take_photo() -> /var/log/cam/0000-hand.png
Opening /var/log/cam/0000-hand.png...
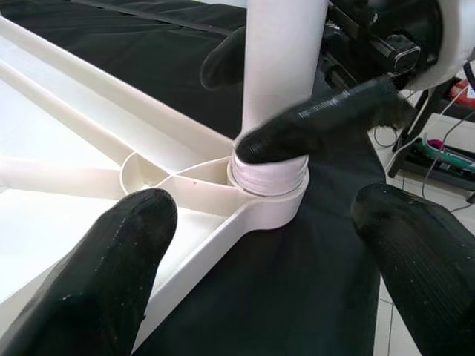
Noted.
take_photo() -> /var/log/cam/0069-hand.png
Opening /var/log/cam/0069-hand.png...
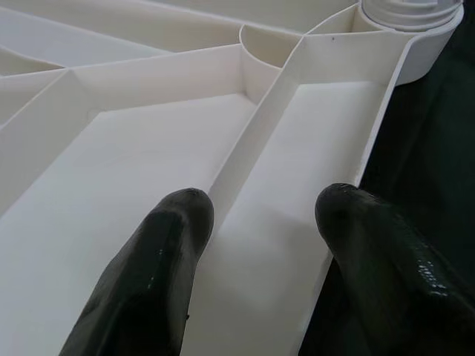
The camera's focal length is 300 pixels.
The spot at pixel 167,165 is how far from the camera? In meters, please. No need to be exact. approx. 0.16 meters
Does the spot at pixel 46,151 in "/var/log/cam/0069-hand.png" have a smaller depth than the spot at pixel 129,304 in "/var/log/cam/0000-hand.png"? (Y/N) N
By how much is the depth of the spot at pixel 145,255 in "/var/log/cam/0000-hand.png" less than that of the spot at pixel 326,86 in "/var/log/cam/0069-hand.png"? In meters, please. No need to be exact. 0.11 meters
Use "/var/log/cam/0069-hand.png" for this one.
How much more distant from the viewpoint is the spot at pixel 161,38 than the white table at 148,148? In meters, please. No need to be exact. approx. 0.04 meters
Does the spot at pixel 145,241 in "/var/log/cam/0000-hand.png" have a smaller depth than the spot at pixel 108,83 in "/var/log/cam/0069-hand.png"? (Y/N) Y
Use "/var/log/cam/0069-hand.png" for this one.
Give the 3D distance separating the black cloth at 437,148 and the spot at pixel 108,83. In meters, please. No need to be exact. approx. 0.18 meters
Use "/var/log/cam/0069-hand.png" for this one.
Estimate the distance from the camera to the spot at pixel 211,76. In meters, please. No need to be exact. approx. 0.17 meters
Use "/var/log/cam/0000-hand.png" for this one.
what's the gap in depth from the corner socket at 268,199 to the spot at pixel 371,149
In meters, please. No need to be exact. approx. 0.08 meters
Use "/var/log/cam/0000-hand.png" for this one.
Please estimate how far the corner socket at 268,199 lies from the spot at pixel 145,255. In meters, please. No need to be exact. approx. 0.11 meters
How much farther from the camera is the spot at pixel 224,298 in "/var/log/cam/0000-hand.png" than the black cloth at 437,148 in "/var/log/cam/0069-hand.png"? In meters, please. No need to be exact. 0.03 meters
